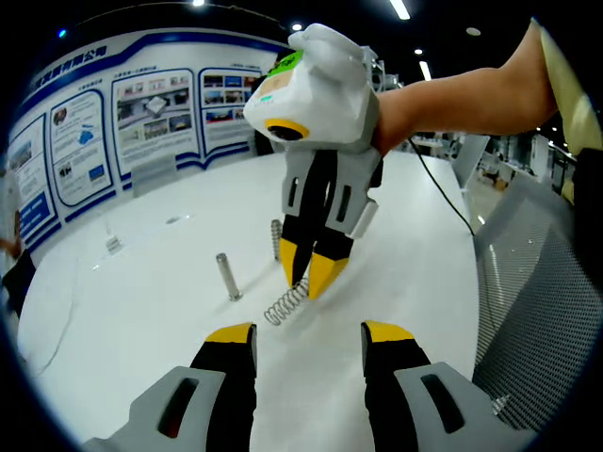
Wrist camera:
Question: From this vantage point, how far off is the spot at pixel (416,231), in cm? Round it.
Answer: 32 centimeters

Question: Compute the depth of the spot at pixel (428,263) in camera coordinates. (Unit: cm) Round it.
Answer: 25 centimeters

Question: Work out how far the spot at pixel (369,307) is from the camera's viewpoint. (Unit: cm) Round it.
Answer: 19 centimeters

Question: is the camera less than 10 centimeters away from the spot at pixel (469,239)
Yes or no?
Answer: no

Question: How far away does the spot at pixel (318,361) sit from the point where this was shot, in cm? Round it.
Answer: 15 centimeters

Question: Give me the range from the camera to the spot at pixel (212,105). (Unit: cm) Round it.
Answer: 181 centimeters

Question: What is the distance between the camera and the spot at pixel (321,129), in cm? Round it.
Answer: 10 centimeters

